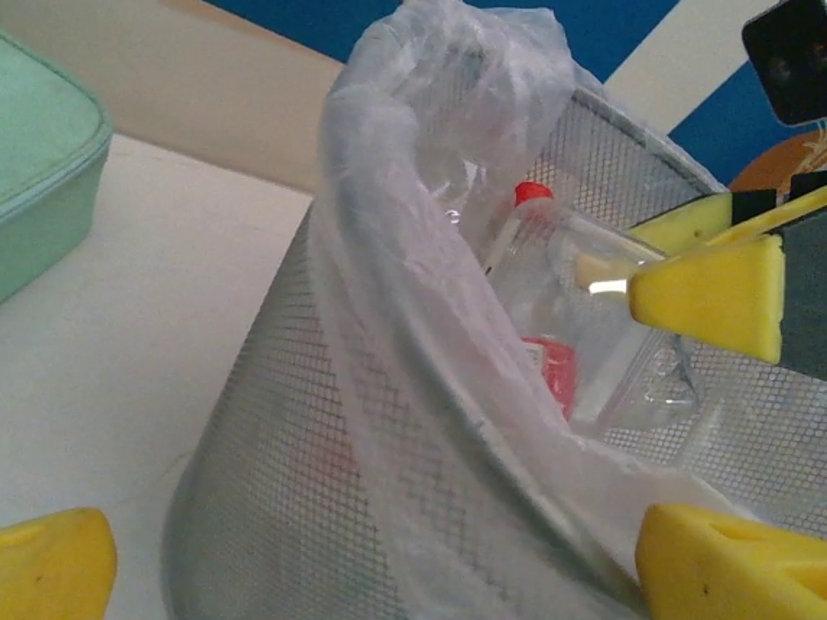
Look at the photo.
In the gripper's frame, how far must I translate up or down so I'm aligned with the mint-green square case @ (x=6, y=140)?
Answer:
2.8cm up.
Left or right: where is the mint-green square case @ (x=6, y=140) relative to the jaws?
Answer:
Left.
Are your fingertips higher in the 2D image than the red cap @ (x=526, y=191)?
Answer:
No.
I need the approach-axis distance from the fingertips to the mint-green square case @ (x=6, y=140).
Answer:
~26.2cm.
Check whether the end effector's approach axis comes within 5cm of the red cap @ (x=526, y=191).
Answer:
No.
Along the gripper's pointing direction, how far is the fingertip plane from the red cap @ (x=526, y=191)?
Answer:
~16.9cm.
